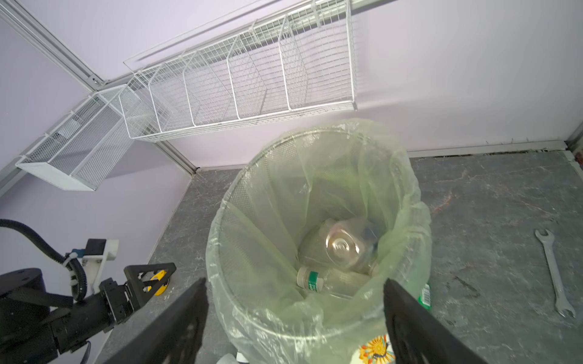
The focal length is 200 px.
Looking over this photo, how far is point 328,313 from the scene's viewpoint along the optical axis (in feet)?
0.620

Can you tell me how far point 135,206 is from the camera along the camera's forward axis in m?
0.707

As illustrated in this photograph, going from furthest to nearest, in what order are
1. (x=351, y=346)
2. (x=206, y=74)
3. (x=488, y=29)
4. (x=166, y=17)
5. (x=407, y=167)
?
1. (x=206, y=74)
2. (x=166, y=17)
3. (x=488, y=29)
4. (x=407, y=167)
5. (x=351, y=346)

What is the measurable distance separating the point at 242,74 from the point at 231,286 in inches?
17.52

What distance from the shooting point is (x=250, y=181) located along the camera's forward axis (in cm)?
34.8

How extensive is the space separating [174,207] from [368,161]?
0.811 metres

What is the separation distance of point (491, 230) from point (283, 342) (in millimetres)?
468

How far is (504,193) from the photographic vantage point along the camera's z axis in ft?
1.451

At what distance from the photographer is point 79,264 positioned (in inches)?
12.86

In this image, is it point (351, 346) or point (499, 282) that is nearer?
point (351, 346)

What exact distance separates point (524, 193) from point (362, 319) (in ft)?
1.638

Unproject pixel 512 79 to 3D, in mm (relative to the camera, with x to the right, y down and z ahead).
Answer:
(436, -179, 409)

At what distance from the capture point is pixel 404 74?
0.439 meters

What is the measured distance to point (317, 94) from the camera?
1.658 ft

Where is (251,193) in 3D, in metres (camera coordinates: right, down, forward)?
(-0.073, 0.028, 0.349)

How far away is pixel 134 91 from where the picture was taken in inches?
22.98

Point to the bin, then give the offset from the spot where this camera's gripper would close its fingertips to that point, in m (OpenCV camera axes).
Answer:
[217, 227], offset (-0.109, 0.018, 0.196)

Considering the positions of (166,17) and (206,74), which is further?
(206,74)

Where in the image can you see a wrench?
[553,274]
